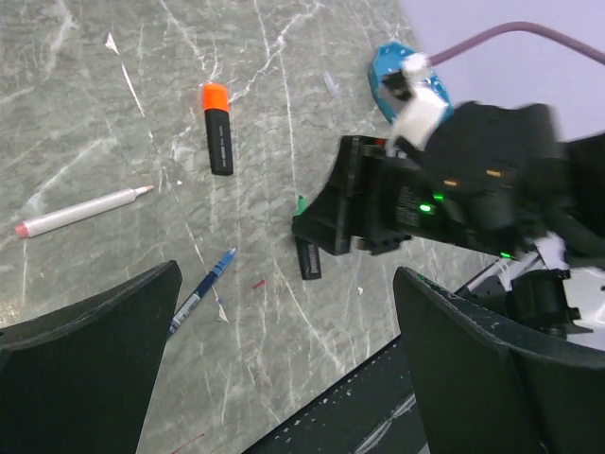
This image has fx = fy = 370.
So how far is the point at column 44, row 158 from the point at column 253, row 295? (in mm) Roughly is fine. Approximately 222mm.
Along the viewing direction, how far away is the point at column 193, row 24? (in mm) Roughly is fine. Approximately 445mm.
Tell me the distance between the camera and the point at column 44, row 158. (in mm) Roughly is fine. Approximately 311mm.
What is the depth value of the point at column 102, row 19? (in mm) Roughly is fine. Approximately 381mm.
